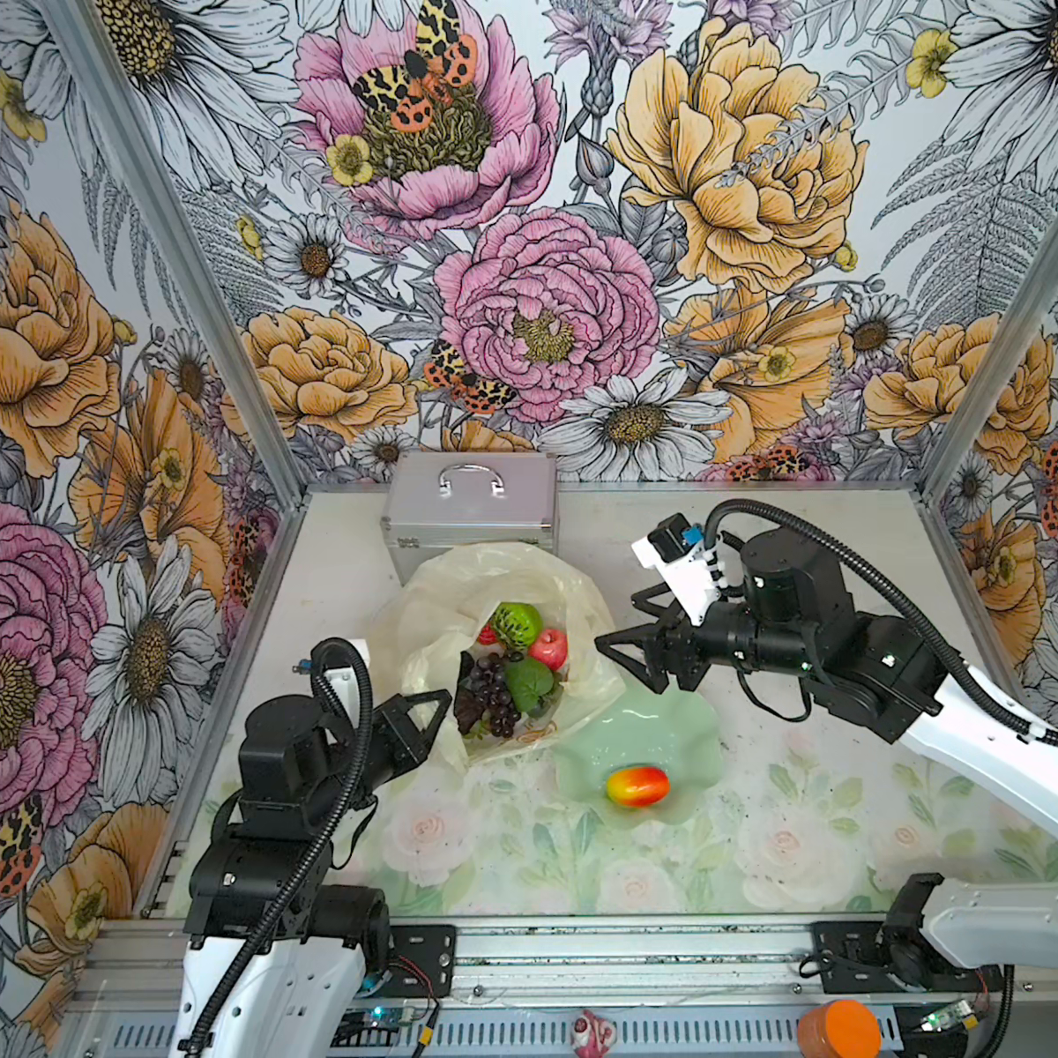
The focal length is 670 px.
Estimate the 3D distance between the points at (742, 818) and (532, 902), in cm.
28.2
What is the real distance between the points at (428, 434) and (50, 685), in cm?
66.2
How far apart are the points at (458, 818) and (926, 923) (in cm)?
53.7
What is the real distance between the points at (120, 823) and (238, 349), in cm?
68.6
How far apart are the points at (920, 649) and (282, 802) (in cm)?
49.7
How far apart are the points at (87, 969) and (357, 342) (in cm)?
87.9
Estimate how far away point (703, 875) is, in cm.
81.2
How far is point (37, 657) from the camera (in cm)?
69.4
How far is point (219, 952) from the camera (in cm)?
46.5
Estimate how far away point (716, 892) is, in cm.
80.0
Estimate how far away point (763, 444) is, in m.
1.227
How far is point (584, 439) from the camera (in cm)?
120.8
